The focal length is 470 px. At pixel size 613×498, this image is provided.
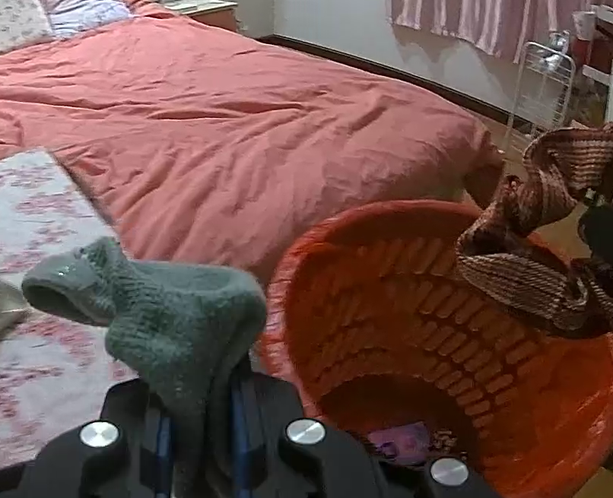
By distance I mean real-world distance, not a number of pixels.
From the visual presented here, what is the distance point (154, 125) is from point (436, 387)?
88.9cm

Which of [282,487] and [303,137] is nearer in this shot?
[282,487]

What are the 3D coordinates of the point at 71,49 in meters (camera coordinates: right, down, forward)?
(-0.940, -0.838, 1.626)

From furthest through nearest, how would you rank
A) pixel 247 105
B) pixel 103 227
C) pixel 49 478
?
1. pixel 247 105
2. pixel 103 227
3. pixel 49 478

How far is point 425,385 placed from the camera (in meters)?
0.515

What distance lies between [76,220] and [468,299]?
0.372 m

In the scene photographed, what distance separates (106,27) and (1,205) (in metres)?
1.859

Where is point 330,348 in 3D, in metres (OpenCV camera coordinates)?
(0.025, 0.097, 0.454)

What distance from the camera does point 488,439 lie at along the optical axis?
1.444 ft

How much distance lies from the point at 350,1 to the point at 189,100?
1.937 metres

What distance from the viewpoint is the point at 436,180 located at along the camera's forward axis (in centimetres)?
107.4

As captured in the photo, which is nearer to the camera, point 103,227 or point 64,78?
point 103,227

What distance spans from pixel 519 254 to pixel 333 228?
8.66 inches

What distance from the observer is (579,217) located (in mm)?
164

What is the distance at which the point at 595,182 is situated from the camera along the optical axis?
0.159m

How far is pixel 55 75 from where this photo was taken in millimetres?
1409

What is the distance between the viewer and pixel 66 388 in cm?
23.5

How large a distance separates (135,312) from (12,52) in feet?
6.872

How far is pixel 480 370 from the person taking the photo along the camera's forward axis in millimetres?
464

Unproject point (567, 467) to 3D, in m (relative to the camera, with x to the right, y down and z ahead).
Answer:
(0.163, 0.127, 0.225)

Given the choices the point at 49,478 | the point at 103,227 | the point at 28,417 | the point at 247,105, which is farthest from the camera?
the point at 247,105

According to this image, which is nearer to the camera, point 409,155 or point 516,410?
point 516,410

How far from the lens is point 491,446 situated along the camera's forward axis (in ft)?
1.396
